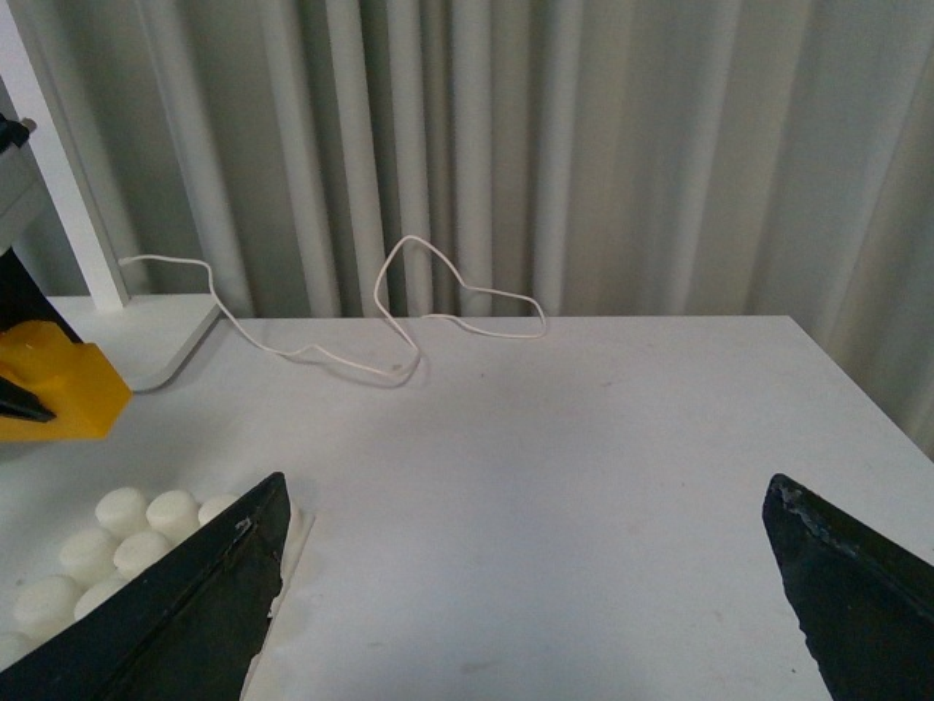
Query: What's the straight-line gap from fingertip to the yellow block at 69,376?
Result: 0.227 metres.
